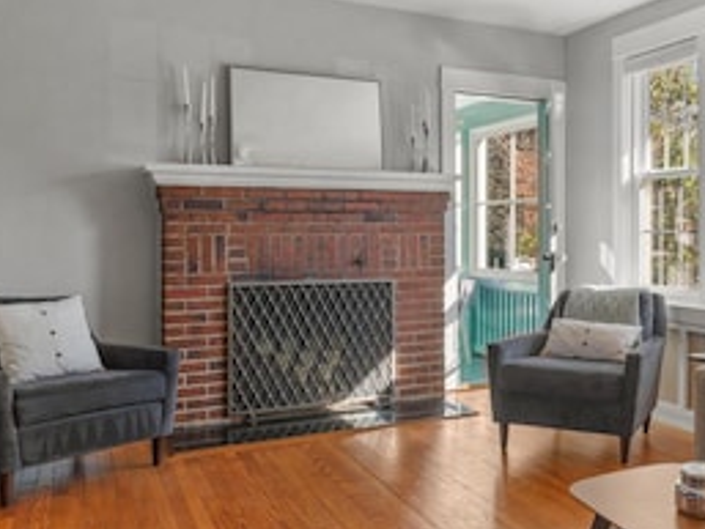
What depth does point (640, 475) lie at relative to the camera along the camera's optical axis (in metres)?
2.22

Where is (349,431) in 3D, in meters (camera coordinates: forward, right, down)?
(4.47, 0.02, 0.86)

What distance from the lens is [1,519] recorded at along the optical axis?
3504 mm

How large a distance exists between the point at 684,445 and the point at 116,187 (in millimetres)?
3172

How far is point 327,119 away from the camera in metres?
4.90

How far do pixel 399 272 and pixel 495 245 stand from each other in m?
1.39

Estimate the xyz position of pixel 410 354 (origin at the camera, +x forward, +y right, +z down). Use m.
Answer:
(5.02, 0.37, 0.53)

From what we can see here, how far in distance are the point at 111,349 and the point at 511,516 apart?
201 centimetres

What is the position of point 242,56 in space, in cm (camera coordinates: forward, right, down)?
(481, -57, -117)

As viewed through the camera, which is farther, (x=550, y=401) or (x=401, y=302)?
(x=401, y=302)

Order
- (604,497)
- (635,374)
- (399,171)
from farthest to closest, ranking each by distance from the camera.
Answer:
(399,171) > (635,374) > (604,497)

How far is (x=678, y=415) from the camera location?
4.23 meters

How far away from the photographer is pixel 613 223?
489cm

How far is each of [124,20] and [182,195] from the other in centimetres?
96

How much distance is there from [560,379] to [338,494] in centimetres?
107

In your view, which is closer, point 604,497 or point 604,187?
point 604,497

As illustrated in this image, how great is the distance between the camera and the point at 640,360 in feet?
11.8

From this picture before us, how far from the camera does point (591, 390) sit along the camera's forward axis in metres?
3.65

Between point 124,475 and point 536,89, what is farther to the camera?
point 536,89

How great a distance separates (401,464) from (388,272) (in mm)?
1421

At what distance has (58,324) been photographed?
4.05 meters

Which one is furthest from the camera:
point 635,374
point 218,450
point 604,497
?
point 218,450

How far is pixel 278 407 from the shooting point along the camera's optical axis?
4.74 meters
